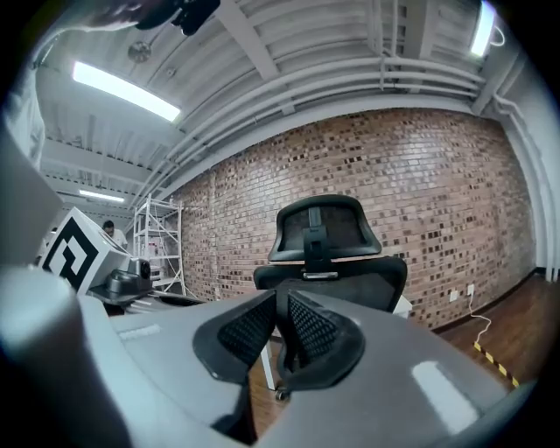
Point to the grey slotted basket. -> I don't see the grey slotted basket anywhere in the frame.
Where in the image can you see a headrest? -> (324, 227)
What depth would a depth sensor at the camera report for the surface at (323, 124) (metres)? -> Depth: 1.19 metres.
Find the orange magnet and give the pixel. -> I can't spot any orange magnet.
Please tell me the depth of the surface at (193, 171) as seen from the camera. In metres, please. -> Roughly 2.01 metres from the viewpoint.
